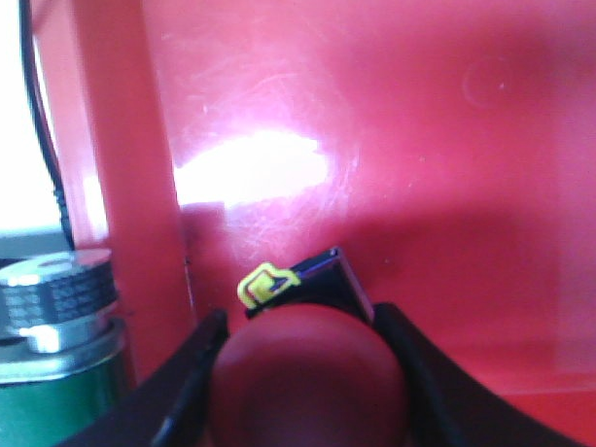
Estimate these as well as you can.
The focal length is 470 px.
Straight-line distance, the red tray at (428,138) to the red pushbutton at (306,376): ten centimetres.
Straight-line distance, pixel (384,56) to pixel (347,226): six centimetres.
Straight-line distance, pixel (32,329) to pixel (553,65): seventeen centimetres.
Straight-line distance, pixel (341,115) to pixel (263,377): ten centimetres.
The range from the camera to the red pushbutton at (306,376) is eight centimetres.
